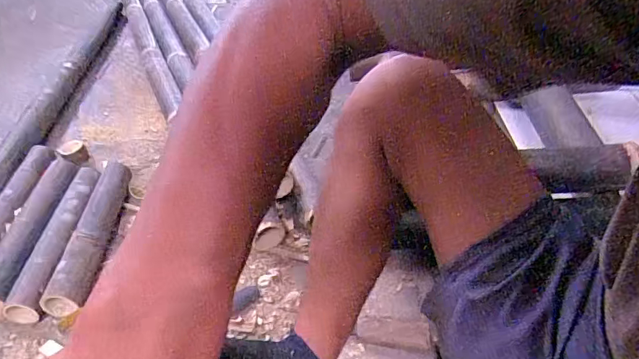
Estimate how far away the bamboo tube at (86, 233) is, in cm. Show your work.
Edges: (126, 168), (53, 318)
Actual size ~ 31.9 cm
Apparent size = sqrt((126 - 53)**2 + (318 - 168)**2) = 167 px
Focal length ~ 450 px
Distance = focal length * actual size / apparent size = 450 * 31.9 / 167 = 86.0 cm
